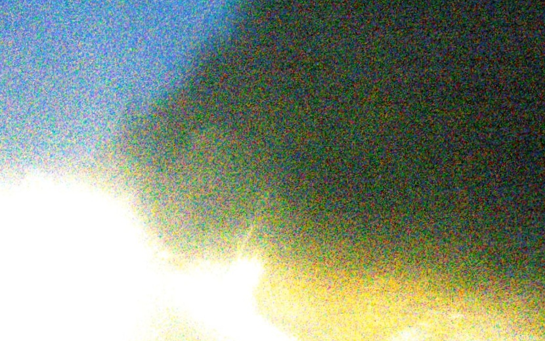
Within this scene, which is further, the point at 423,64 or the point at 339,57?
the point at 339,57

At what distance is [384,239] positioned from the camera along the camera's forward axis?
23096 mm

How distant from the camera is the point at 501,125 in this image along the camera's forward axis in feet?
65.6

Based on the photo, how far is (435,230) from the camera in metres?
20.5

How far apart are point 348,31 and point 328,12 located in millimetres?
2502

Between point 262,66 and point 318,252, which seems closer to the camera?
point 318,252

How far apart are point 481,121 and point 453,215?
2.72 m

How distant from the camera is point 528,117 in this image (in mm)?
20107

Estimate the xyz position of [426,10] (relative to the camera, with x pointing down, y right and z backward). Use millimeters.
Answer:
(-2977, 2992, -21514)

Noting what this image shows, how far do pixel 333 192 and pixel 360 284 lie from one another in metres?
15.6

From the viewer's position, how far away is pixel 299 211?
1707 inches

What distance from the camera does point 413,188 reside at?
25249 mm

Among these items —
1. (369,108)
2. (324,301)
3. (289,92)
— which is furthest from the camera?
(289,92)

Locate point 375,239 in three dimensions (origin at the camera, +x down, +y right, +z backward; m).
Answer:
(1.47, 2.27, -23.77)

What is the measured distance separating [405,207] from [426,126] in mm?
2604

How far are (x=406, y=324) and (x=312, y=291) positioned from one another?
770cm

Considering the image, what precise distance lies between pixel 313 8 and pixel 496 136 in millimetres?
6460

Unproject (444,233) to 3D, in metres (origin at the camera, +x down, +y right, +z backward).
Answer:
(1.10, 3.11, -19.62)

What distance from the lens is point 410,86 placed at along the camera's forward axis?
2512 centimetres

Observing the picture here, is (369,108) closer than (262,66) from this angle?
Yes

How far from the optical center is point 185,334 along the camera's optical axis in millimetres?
17296

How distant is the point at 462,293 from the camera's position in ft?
50.0

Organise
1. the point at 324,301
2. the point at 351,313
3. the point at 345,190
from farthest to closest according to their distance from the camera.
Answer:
the point at 345,190 → the point at 324,301 → the point at 351,313
